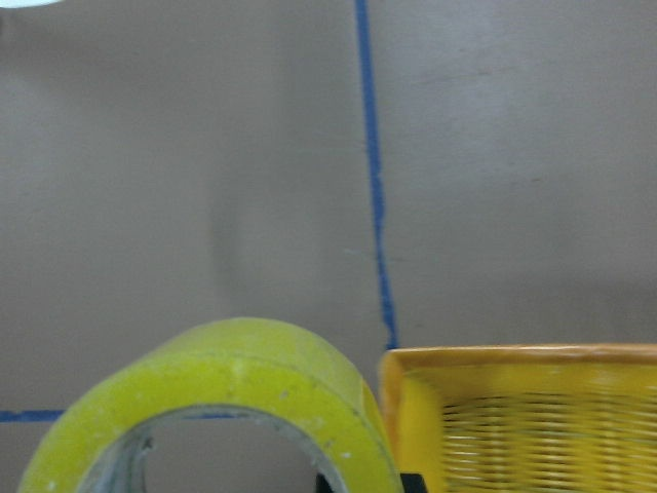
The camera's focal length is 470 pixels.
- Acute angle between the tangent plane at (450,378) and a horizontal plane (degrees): 62
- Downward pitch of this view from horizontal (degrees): 74
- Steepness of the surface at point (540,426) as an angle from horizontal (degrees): 2
